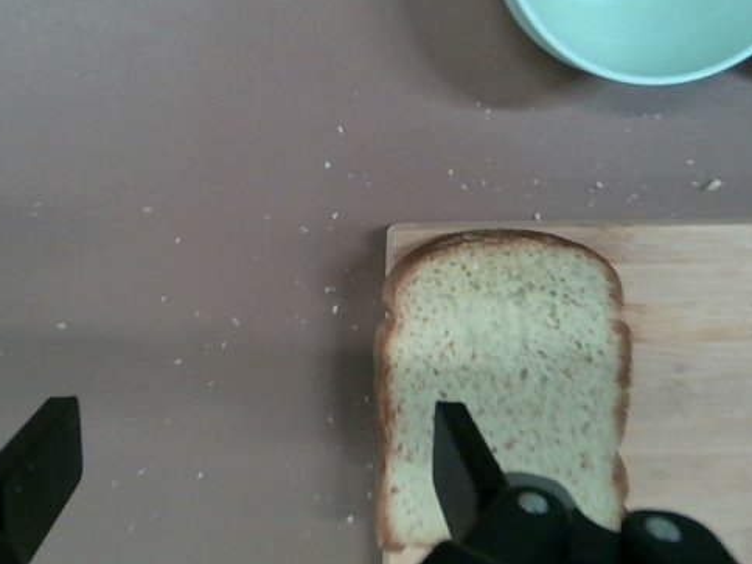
the wooden cutting board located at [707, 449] distance along gripper axis = 106 mm.
the wooden cutting board sideways distance from gripper = Right 202 mm.
the wooden cutting board vertical misalignment, end effector frame = Down 72 mm.
